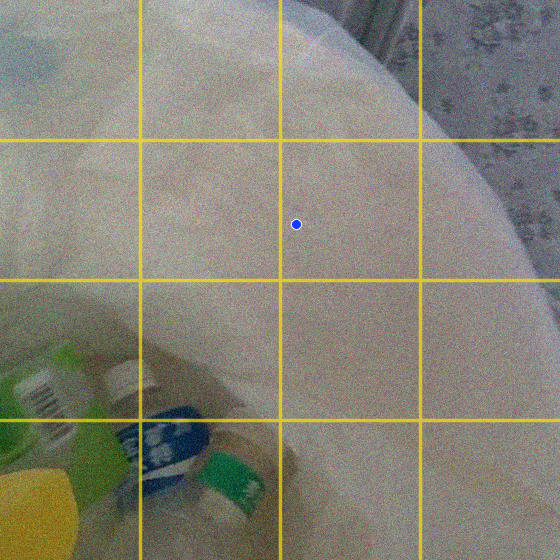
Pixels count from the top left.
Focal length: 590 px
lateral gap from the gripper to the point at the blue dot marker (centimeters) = left: 1.6
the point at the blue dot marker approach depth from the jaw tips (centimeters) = 13.5
